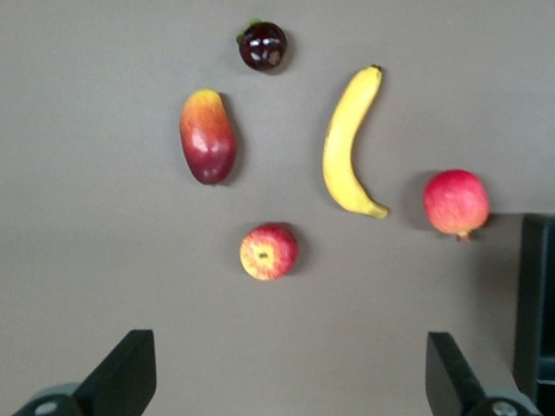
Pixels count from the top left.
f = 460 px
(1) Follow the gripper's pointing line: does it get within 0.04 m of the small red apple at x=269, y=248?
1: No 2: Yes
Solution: 1
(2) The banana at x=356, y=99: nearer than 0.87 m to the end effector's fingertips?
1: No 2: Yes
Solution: 2
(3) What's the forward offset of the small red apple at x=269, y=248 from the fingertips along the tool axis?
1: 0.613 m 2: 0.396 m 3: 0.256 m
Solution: 2
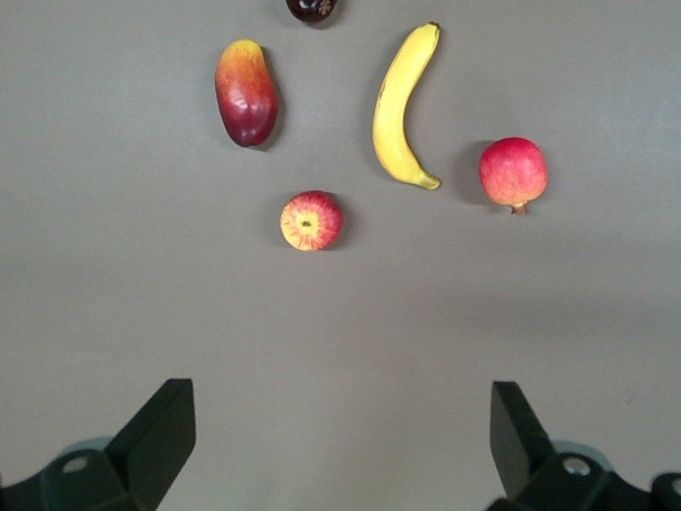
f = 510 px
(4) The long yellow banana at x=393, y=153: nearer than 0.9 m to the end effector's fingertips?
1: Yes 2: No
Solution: 1
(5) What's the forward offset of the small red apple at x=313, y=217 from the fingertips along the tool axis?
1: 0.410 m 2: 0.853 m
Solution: 1
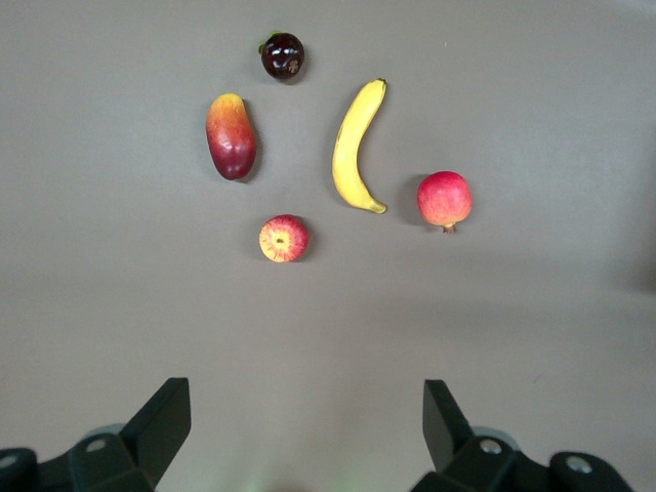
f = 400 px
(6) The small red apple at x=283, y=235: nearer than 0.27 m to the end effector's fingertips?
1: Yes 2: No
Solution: 2
